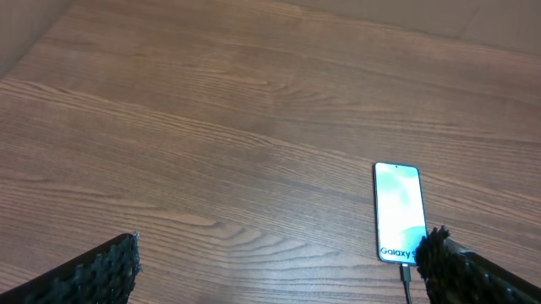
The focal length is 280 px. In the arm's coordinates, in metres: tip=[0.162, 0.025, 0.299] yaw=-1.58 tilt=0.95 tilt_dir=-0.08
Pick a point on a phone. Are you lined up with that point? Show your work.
Phone: pixel (401, 220)
Spot straight below the gripper: (248, 285)
Error right in the picture ≈ 0.228 m
Error up in the picture ≈ 0.090 m
Picture right, in the arm's axes = (cos(yaw), sin(yaw)) = (cos(-1.58), sin(-1.58)) = (-0.009, -1.000)
Picture up, in the arm's axes = (-sin(yaw), cos(yaw)) = (1.000, -0.009)
Move = error right * picture right + error up * picture up = 0.228 * (-0.009, -1.000) + 0.090 * (1.000, -0.009) = (0.088, -0.229) m
Target = tip + move = (0.162, 0.025) + (0.088, -0.229) = (0.250, -0.204) m
Length of the move = sqrt(0.088^2 + (-0.229)^2) = 0.245 m
Lined up (within 0.02 m)? 0.245 >= 0.02, so no
